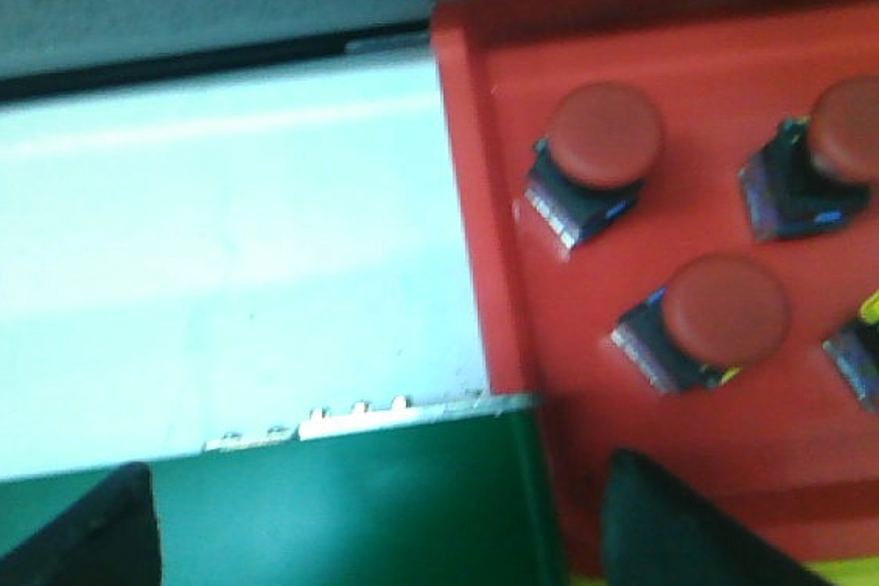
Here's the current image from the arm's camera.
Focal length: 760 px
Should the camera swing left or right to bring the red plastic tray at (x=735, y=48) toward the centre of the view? Right
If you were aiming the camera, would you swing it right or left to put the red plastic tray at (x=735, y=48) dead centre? Right
